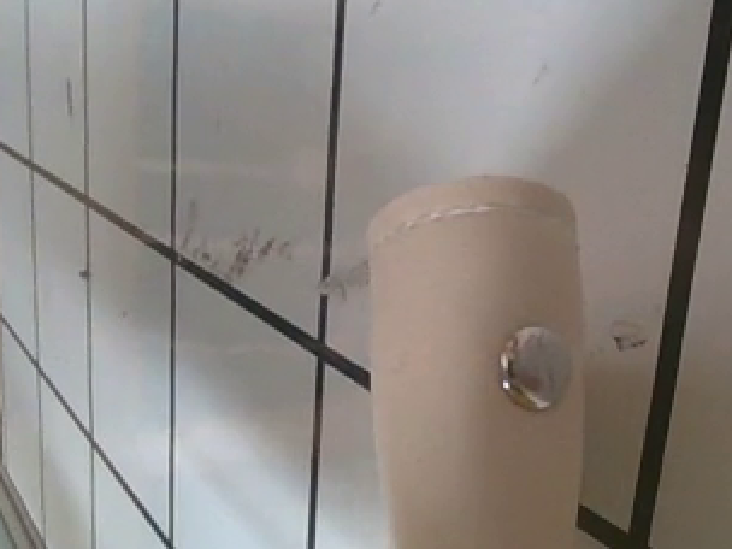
Operator: Camera distance of the spot at [412, 463]? Tell me briefly.
Robot: That's 75 mm.
Operator: How much is the distance from the spot at [480, 422] to the spot at [56, 475]? Tell me briefly.
Robot: About 435 mm apart.
Operator: Tell me the distance from the viewpoint to the spot at [27, 1]. Tell me briefly.
Robot: About 448 mm from the camera.
Operator: Guess how far the spot at [591, 10] is from the lens. Tell me briefly.
Robot: 134 mm from the camera.
Operator: which is nearer, the spot at [273, 61] or the spot at [58, 482]
Tell me briefly.
Robot: The spot at [273, 61], by the look of it.
Operator: what's the real distance the spot at [27, 1] to the spot at [273, 61]
Tell me briefly.
Robot: Approximately 264 mm.
Operator: Is the spot at [480, 422] nearer to the camera than the spot at [56, 475], or the other way round? Tell me briefly.
Robot: The spot at [480, 422], it seems.
